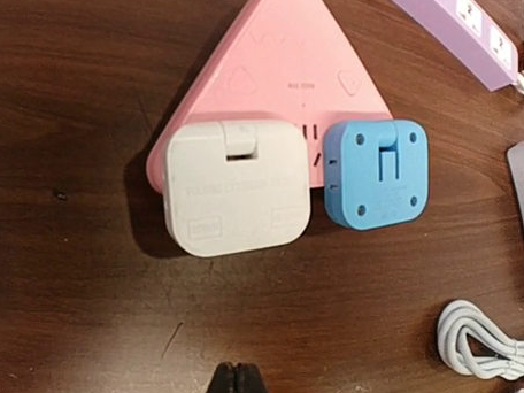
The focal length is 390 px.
- If the pink triangular socket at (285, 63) slides left in the image, does the sideways gap between it and the blue adapter get smaller?
= no
- If columns are counted from the image's left edge, is the pink triangular socket's column number minus the blue adapter's positive or negative?
= negative
